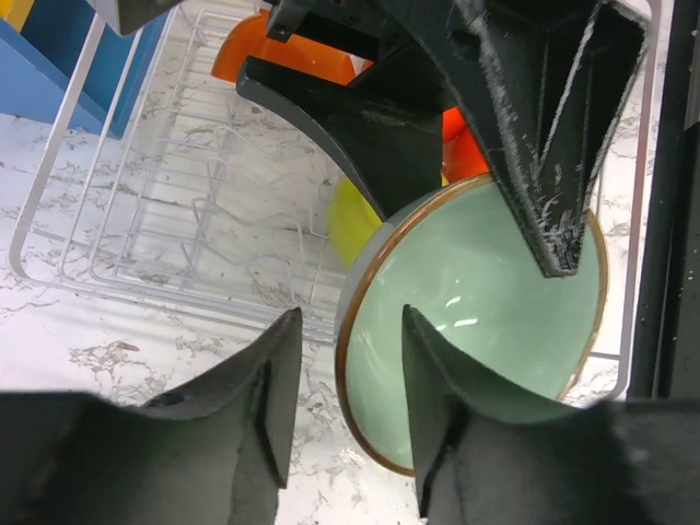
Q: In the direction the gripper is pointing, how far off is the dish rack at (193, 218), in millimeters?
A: 207
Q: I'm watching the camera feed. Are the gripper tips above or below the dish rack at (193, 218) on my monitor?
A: below
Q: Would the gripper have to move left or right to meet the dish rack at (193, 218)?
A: left
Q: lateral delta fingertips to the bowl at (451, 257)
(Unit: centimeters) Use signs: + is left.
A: -3.9
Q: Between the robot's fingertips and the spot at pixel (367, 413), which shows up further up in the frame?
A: the robot's fingertips
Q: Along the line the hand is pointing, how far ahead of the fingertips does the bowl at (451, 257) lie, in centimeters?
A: 2.8
